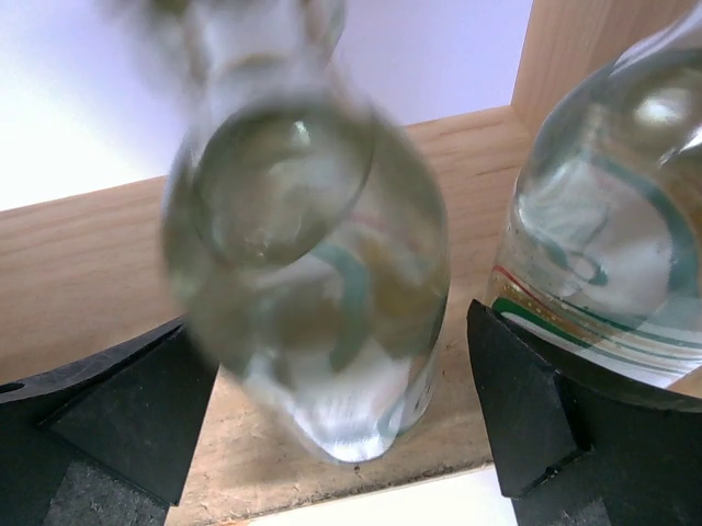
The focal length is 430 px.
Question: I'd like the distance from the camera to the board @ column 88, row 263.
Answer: 23.9 cm

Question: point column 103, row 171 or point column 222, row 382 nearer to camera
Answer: point column 222, row 382

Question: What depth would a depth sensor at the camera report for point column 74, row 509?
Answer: 7.7 cm

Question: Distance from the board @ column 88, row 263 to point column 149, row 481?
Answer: 18.0 cm

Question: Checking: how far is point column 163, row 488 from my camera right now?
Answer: 10.7 cm

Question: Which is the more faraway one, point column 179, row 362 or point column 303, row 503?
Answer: point column 303, row 503

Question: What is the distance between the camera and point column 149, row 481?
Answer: 10.0 cm

